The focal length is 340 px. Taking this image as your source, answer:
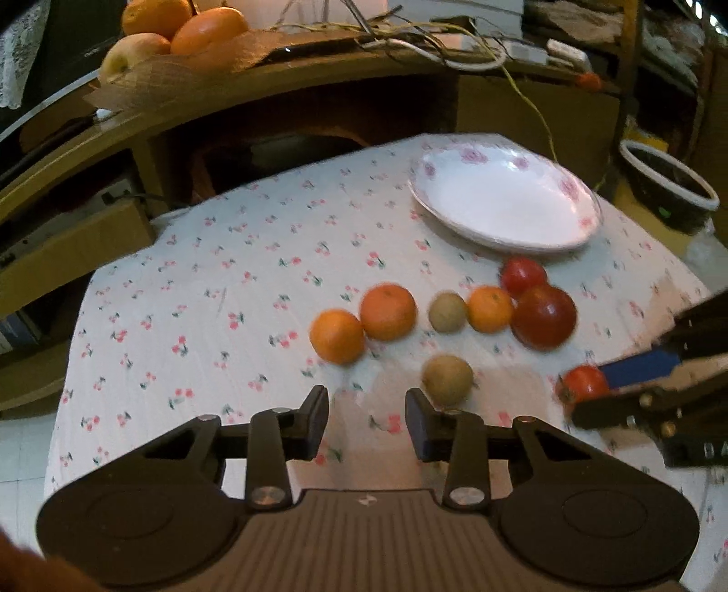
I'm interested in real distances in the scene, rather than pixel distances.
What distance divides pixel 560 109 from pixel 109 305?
0.679 metres

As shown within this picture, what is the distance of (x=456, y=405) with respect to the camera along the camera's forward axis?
6.97 inches

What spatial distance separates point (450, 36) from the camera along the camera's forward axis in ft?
1.458

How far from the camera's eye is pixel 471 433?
9.2 cm

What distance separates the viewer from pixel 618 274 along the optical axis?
231 millimetres

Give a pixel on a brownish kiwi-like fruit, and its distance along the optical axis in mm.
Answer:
(448,380), 167 mm

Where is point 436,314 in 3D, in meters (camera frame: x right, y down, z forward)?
(0.042, -0.001, 0.200)

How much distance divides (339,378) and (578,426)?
136 millimetres

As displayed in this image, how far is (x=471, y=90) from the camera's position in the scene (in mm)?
375

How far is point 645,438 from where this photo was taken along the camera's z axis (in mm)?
144

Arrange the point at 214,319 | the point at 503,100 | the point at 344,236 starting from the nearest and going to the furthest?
the point at 214,319, the point at 344,236, the point at 503,100

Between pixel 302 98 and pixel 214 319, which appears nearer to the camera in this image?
pixel 214 319

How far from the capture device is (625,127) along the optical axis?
0.505 m

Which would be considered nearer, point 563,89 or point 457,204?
point 457,204

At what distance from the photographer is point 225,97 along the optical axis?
25.7 centimetres

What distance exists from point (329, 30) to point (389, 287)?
51.4cm

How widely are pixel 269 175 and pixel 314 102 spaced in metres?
0.122

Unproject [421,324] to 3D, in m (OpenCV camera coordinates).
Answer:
(0.035, 0.005, 0.216)
